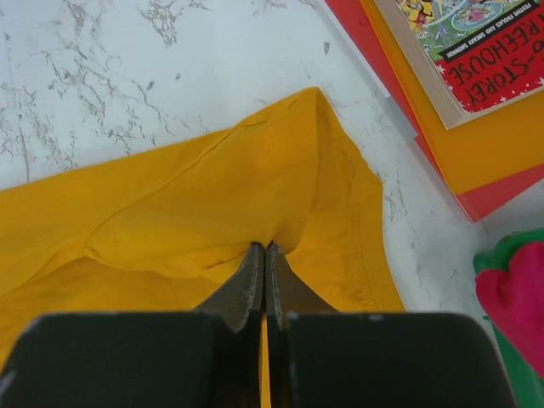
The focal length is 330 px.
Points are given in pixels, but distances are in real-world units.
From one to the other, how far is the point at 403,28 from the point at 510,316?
233 mm

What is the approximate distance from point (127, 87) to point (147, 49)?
42 mm

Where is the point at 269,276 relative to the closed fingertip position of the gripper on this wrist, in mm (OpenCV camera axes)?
(1, 2, -42)

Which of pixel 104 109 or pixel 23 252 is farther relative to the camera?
pixel 104 109

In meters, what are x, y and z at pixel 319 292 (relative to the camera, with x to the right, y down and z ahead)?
(0.041, 0.074, 0.279)

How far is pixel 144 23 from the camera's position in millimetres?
317

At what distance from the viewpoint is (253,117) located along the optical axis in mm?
290

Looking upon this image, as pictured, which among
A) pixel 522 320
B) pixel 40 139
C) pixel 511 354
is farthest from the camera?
pixel 40 139

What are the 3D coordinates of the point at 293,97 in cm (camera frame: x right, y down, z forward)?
(2.1, -9.5, 29.4)

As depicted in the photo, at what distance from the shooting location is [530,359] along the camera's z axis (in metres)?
0.190

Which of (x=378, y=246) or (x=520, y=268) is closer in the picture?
(x=520, y=268)

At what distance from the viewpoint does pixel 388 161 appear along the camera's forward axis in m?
0.297

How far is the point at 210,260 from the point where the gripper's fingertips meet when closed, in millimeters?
60

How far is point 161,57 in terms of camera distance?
312 mm

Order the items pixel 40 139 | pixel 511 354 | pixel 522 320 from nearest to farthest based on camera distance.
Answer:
1. pixel 522 320
2. pixel 511 354
3. pixel 40 139

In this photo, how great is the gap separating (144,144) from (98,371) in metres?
0.295

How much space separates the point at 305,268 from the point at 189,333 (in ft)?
0.826

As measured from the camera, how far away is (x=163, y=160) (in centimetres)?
28.7

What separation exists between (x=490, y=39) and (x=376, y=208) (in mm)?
171

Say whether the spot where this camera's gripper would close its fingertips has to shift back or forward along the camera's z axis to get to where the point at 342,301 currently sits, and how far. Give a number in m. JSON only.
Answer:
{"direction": "forward", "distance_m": 0.128}

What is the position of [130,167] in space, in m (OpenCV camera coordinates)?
(-0.121, -0.032, 0.287)

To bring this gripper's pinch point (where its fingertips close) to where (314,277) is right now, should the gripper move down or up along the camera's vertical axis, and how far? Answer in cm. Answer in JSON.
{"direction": "down", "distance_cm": 4.0}

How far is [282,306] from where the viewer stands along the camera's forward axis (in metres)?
0.081

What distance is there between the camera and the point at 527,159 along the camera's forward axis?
0.913ft

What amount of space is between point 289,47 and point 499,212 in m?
0.242

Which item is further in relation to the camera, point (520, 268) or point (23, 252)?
point (23, 252)

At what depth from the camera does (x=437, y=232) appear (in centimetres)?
28.8
